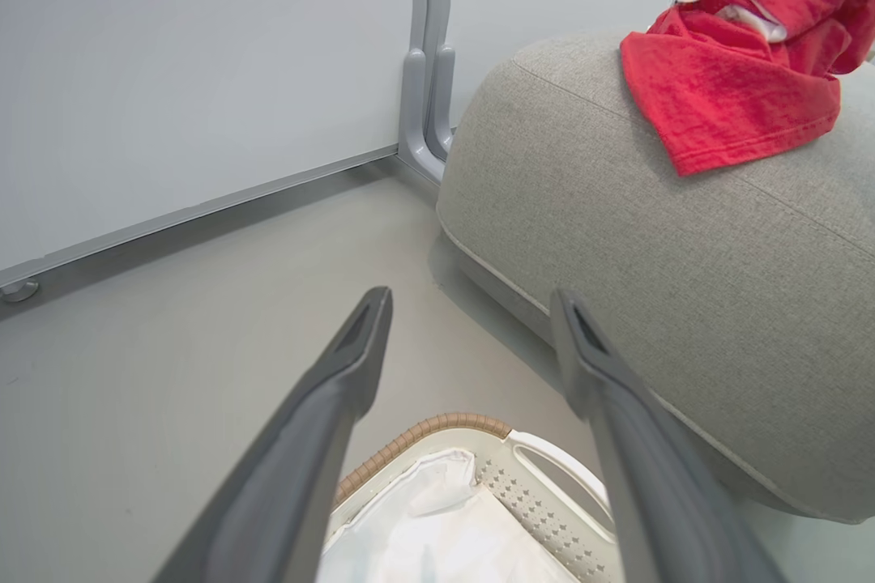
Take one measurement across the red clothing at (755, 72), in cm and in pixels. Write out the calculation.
Real span: about 18.1 cm
Edges: (634, 99), (868, 48)
Span in pixels = sqrt((868 - 634)^2 + (99 - 48)^2) = 239 px
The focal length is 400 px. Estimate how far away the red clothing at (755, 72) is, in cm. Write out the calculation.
Depth = focal length * real span / span in pixels = 400 * 18.1 / 239 = 30.3 cm
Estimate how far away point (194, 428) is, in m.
0.37
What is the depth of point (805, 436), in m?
0.29
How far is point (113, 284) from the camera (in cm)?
44.8
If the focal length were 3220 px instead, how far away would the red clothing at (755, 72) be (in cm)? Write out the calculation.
Depth = focal length * real span / span in pixels = 3220 * 18.1 / 239 = 243.9 cm
